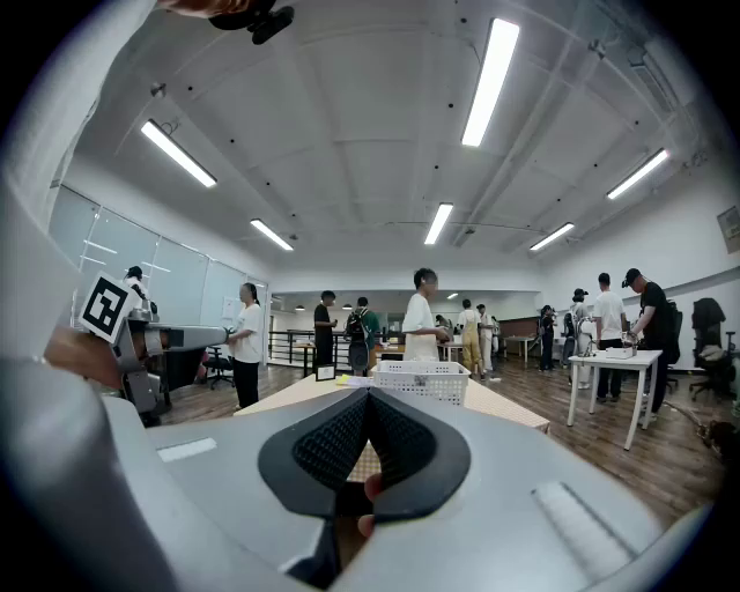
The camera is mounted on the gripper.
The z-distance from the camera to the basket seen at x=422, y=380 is 534 millimetres.
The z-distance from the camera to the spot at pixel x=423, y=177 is 2564 millimetres.
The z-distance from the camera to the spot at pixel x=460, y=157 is 2058 millimetres.
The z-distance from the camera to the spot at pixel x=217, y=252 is 2800 millimetres.
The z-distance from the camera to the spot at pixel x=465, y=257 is 4279 millimetres.
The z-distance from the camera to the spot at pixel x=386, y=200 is 3243 millimetres.
